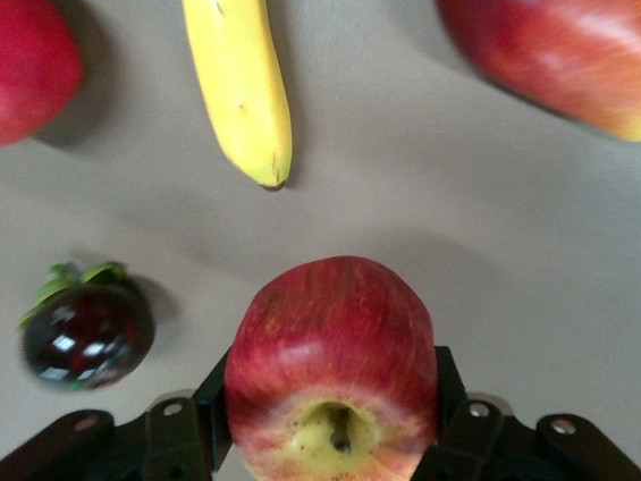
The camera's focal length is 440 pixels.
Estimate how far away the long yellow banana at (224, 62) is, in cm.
18.2
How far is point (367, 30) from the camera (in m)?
0.205
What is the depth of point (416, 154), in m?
0.223
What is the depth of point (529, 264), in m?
0.239
